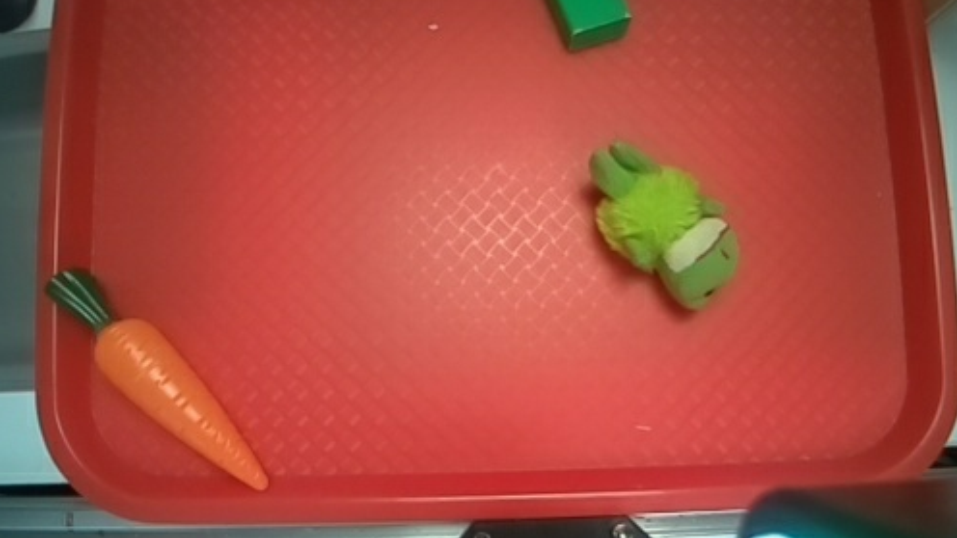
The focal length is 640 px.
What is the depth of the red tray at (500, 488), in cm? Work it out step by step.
Actual size ≈ 40.9 cm
Opposite edges: (41, 205), (946, 205)
Size in pixels = 946 - 41 = 905 px
Distance = focal length * actual size / size in pixels = 640 * 40.9 / 905 = 28.9 cm
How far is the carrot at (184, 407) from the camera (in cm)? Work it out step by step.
Actual size ≈ 12.4 cm
Opposite edges: (55, 278), (265, 488)
Size in pixels = sqrt((265 - 55)^2 + (488 - 278)^2) = 297 px
Distance = focal length * actual size / size in pixels = 640 * 12.4 / 297 = 26.7 cm
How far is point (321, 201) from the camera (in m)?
0.28
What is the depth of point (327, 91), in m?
0.29
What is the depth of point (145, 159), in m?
0.28
